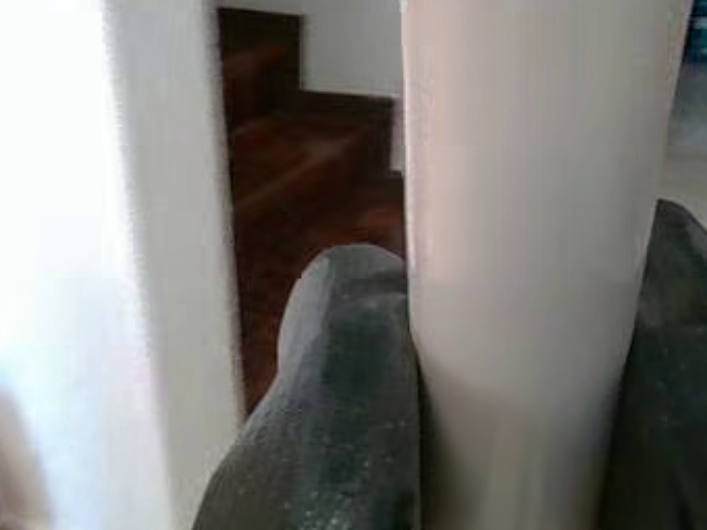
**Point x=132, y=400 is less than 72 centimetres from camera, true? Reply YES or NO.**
NO

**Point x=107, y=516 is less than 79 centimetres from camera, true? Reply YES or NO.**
NO

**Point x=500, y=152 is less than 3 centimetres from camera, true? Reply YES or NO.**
NO

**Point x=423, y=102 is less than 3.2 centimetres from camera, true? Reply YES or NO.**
NO

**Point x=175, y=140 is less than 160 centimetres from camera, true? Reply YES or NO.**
YES

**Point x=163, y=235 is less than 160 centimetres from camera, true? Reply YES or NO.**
YES

